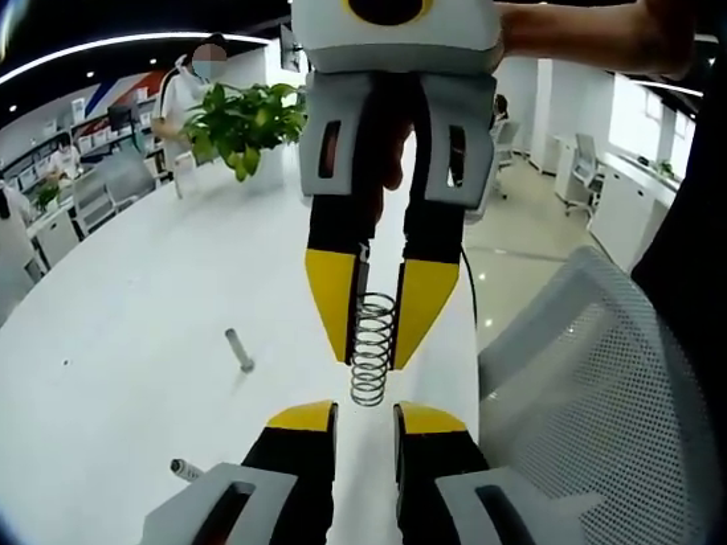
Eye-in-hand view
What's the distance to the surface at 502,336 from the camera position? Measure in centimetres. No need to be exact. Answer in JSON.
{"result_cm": 26}
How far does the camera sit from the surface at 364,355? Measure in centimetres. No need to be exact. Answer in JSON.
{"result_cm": 11}
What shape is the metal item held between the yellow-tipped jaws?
It is an open coil, wound in a cylindrical spiral.
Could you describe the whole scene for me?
This is a bright office-like room seen through a wide-angle lens, with a large white table in front. A gripper with yellow tips holds a metal spring above another pair of yellow-tipped jaws at the bottom of the view. Behind them are a leafy plant, desks, chairs and a few people.
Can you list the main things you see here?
I can see two grippers with yellow tips, a metal spring, a white table, two small slender objects lying on it, a green leafy plant, several chairs, desks and a few people.
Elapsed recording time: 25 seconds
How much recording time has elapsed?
25 seconds
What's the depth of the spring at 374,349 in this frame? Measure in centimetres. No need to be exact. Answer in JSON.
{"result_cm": 11}
